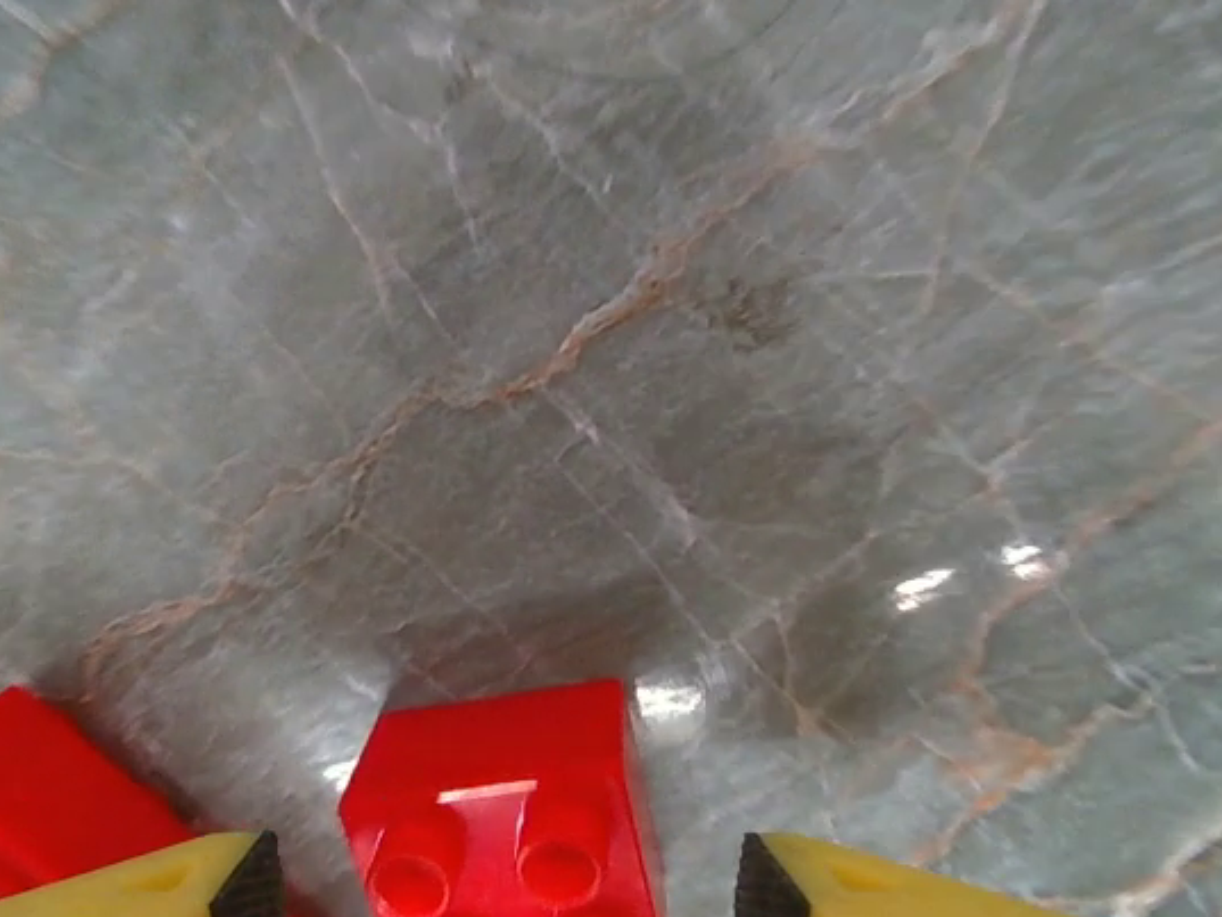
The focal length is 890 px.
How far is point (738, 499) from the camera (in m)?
0.099
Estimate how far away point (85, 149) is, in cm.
9.4
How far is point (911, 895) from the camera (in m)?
0.074
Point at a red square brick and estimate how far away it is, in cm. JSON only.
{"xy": [508, 877], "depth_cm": 9.7}
